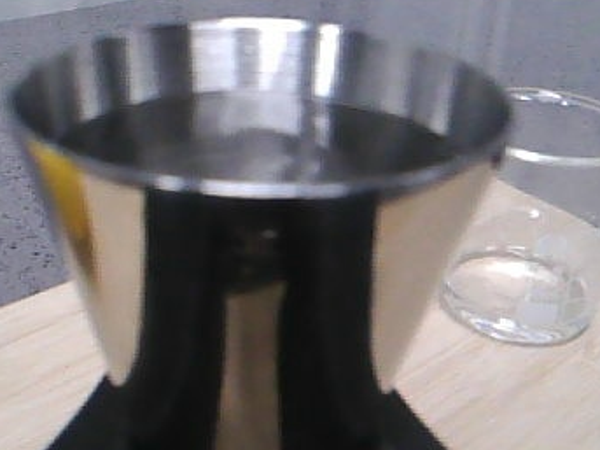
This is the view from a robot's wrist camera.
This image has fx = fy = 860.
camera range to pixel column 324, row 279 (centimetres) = 6.7
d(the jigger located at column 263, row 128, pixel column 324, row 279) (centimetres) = 3.8
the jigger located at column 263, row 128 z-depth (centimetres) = 10.2
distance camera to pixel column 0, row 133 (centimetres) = 40.3
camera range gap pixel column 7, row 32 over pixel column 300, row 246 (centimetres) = 47.2
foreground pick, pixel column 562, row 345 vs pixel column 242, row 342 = pixel column 242, row 342
